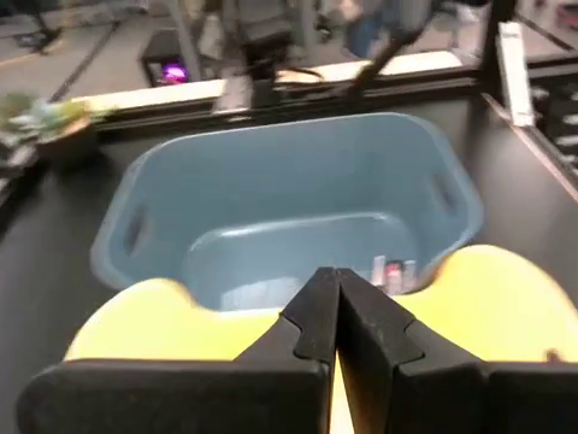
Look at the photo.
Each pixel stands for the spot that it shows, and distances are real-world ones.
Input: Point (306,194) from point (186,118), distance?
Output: 331 millimetres
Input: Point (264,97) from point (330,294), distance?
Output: 605 millimetres
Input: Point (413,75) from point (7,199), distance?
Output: 673 millimetres
